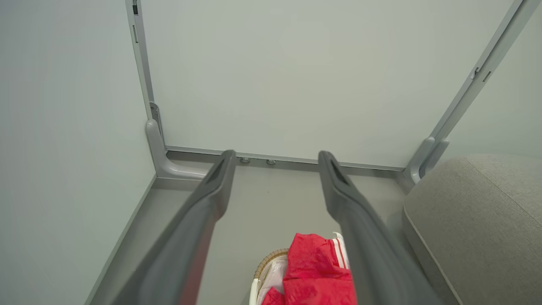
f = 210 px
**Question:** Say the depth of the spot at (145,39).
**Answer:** 52.0 cm or so.

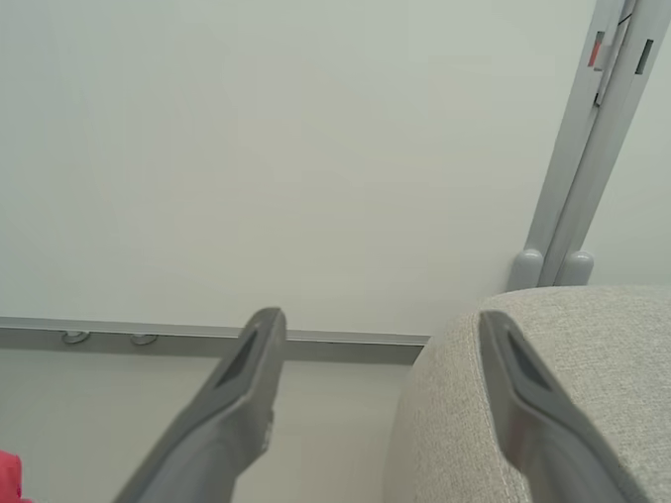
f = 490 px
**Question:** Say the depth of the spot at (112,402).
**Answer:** 69.2 cm or so.

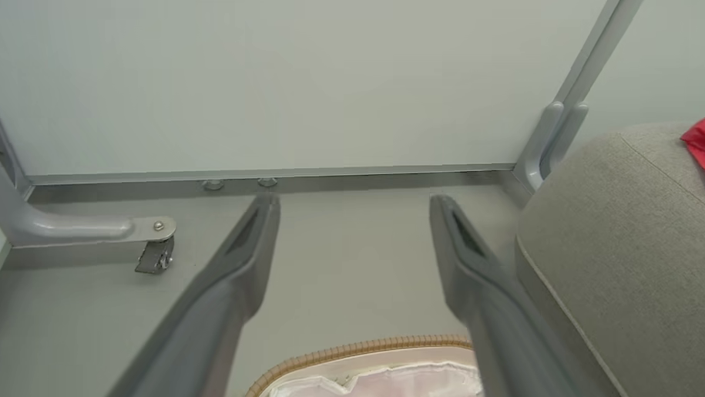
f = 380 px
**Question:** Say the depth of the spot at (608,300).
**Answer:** 46.2 cm or so.

